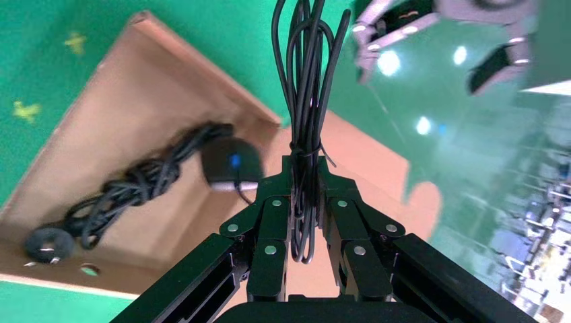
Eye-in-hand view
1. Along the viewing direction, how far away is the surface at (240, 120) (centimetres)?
Around 36.5 cm
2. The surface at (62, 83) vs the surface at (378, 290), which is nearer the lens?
The surface at (378, 290)
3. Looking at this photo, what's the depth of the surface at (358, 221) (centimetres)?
Around 10.2 cm
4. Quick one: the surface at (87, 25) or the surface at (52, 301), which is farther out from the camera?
The surface at (52, 301)
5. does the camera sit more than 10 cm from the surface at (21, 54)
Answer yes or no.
Yes
